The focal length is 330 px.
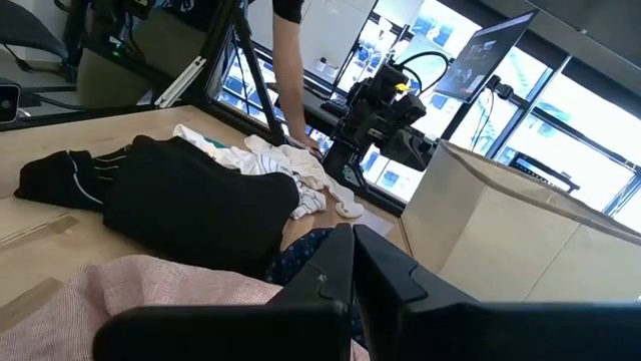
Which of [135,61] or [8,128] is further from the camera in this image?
[135,61]

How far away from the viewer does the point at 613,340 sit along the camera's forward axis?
0.036 metres

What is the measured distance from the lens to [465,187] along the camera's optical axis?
1.680ft

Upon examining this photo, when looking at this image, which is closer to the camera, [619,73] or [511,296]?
[511,296]

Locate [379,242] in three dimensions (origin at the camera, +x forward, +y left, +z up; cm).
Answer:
(8.8, -1.4, -1.6)

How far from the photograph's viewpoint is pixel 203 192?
1.063 ft

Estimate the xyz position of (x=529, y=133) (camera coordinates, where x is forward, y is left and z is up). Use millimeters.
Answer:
(3379, -2114, 499)

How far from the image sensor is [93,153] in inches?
15.68

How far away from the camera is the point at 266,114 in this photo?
29.43 inches

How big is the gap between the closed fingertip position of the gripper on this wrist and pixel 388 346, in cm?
4.4

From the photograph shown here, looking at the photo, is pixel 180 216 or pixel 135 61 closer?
pixel 180 216

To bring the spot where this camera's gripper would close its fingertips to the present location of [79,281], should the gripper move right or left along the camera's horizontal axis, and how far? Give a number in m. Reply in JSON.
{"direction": "left", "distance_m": 0.187}

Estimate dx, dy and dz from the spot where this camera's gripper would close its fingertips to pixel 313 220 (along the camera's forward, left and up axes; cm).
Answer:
(43.6, 3.3, -4.6)

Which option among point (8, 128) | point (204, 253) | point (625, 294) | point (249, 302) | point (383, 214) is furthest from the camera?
point (383, 214)

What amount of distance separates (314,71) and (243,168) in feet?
10.213

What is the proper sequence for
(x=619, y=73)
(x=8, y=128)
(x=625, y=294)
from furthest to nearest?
(x=619, y=73) > (x=625, y=294) > (x=8, y=128)

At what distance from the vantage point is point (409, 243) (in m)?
0.669

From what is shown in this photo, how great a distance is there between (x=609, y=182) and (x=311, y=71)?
3.319 m

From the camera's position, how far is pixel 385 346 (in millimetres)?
70

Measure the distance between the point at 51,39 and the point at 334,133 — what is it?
1339 millimetres

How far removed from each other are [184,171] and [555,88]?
12.849ft

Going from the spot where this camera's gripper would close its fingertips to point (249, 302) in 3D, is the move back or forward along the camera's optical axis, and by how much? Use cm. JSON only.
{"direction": "forward", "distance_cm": 9.7}

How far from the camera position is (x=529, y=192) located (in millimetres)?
699

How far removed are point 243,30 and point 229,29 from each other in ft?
0.098

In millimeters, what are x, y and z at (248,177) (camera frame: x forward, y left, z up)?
(372, 90, 4)

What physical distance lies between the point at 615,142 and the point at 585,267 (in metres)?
3.837

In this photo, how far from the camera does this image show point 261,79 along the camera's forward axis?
28.59 inches
